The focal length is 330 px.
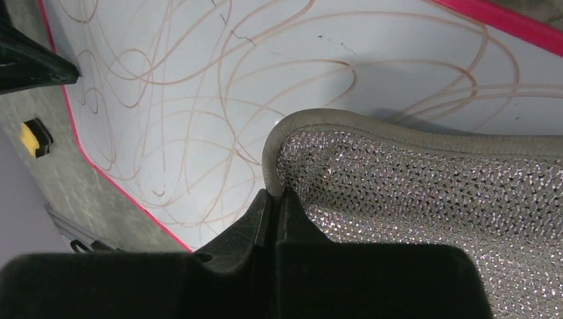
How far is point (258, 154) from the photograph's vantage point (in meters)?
0.21

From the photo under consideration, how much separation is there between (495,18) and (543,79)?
0.084ft

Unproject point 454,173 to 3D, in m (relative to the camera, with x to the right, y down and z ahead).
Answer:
(0.067, 0.006, 0.124)

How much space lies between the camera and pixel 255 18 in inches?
6.29

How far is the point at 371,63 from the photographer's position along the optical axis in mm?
135

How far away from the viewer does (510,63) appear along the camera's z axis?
4.21 inches

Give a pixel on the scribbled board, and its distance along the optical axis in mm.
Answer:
[195,66], 202 mm

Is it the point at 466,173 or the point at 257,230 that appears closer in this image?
the point at 257,230

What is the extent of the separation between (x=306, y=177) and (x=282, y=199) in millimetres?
28

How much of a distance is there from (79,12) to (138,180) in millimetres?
157

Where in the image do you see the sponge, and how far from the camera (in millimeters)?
[459, 210], 129 millimeters

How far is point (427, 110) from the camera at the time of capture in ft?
0.43

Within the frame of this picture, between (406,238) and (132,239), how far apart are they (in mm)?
412

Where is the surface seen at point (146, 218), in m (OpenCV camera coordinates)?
(-0.155, 0.068, 0.383)

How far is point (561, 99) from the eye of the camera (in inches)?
4.05

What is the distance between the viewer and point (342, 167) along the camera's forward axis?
14.4 centimetres

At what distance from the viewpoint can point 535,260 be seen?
0.12 meters

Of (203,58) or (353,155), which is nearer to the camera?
(353,155)

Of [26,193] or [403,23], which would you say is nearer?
[403,23]
